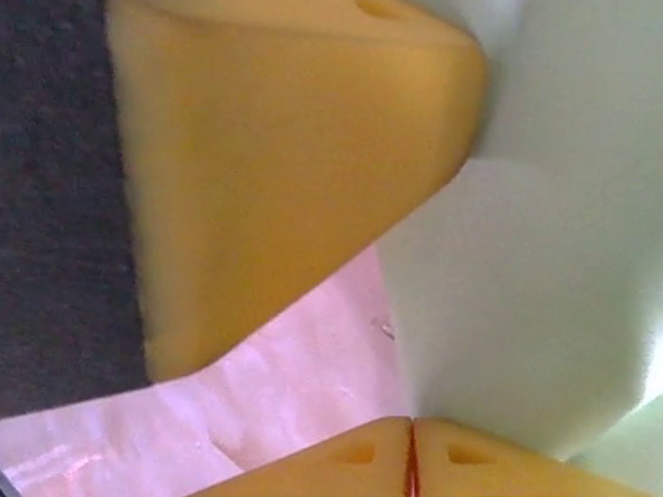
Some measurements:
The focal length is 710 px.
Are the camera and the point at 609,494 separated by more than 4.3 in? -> no
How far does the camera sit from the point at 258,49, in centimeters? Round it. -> Roughly 5 cm from the viewpoint.
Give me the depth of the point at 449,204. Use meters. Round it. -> Maybe 0.08 m.
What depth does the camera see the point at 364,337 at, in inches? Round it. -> 4 in or so.
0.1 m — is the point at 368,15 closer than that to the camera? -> yes
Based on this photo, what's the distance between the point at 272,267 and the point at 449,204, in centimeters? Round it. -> Just about 3 cm.
